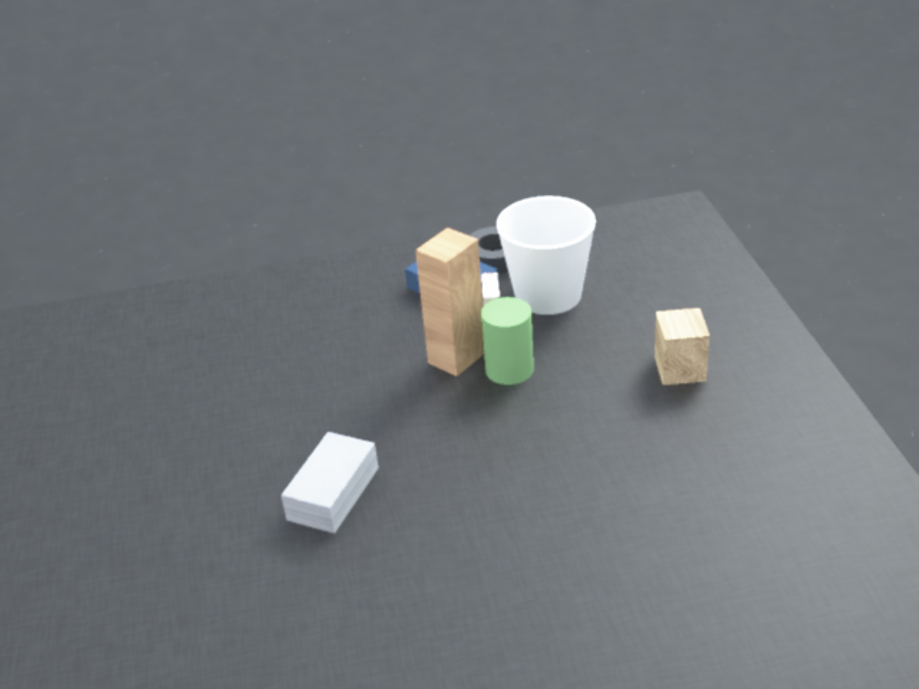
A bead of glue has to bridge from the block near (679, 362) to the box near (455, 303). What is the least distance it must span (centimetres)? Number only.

15

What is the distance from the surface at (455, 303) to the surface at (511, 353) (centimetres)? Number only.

6

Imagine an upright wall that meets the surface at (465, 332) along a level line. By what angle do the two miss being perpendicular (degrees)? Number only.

90

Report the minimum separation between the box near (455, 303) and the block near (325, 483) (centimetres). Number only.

13

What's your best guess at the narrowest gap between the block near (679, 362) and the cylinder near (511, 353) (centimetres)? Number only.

11

